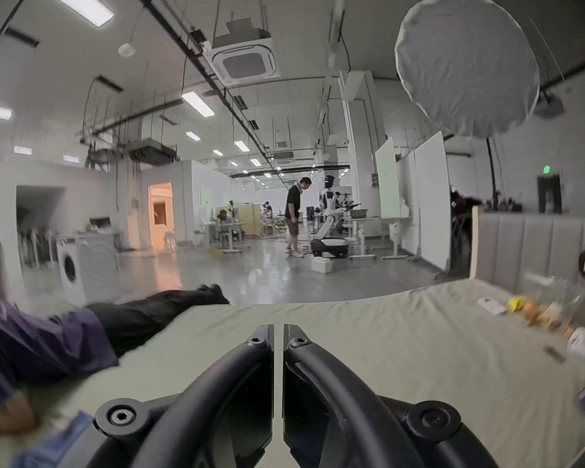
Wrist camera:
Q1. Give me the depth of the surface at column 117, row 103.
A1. roughly 4.29 metres

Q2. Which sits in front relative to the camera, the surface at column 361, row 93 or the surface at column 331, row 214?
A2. the surface at column 331, row 214

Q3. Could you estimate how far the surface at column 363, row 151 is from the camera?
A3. roughly 5.60 metres

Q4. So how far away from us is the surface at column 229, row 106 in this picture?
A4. roughly 4.48 metres

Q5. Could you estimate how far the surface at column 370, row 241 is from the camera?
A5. roughly 5.34 metres

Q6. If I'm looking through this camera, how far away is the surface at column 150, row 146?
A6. roughly 5.32 metres

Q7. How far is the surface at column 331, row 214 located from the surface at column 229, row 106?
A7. roughly 3.43 metres

